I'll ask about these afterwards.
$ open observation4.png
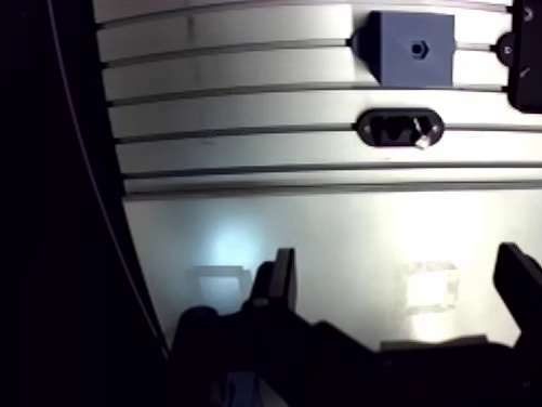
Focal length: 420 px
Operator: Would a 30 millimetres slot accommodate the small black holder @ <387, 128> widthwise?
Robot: no
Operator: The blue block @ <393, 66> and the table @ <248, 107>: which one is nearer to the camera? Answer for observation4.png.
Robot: That's the blue block.
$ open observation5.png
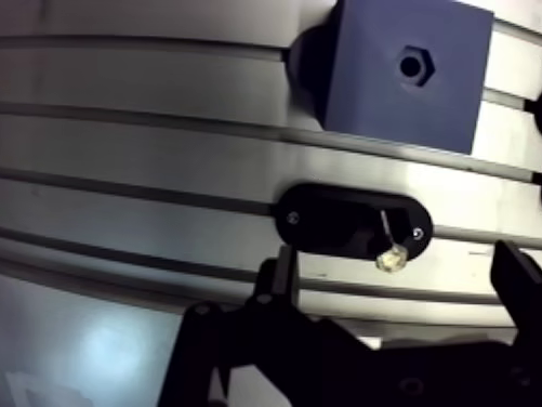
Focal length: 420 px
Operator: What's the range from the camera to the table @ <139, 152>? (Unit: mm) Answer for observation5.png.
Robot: It's about 254 millimetres away.
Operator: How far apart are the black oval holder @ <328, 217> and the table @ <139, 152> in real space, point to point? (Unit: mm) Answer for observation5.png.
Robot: I get 132 millimetres.
